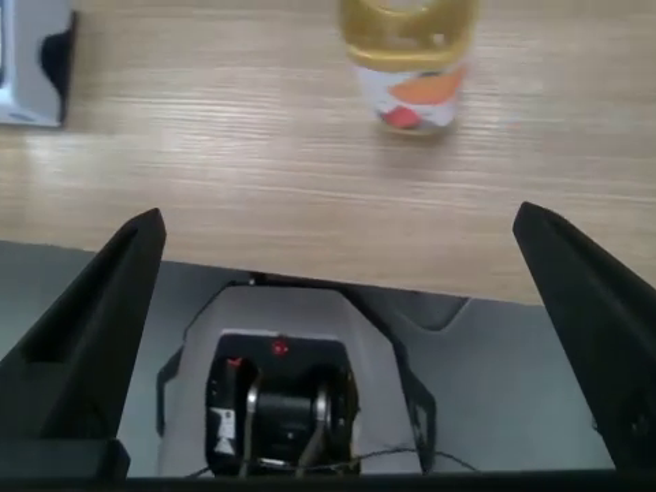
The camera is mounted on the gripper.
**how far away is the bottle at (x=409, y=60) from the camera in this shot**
20.0 centimeters.

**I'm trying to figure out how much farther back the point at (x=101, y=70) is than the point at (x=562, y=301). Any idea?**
30.0 centimeters.

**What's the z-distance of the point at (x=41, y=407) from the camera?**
6.5 centimeters.

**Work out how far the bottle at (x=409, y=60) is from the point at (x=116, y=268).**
15.9 centimeters.

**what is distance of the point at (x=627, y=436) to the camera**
8.2 centimeters.

